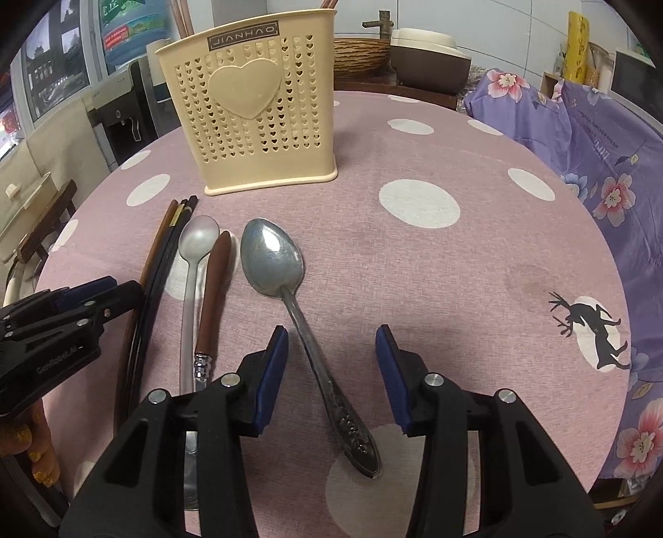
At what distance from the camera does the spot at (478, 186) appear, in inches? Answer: Around 8.6 inches.
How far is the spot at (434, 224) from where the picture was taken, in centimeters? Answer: The depth is 18.3 centimeters.
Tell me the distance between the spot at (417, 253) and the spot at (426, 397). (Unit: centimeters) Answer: I get 11.1 centimeters.
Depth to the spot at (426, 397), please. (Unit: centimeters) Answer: The camera is 6.8 centimeters from the spot at (426, 397).
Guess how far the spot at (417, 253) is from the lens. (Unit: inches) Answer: 6.5 inches.
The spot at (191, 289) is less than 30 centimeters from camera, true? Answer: Yes
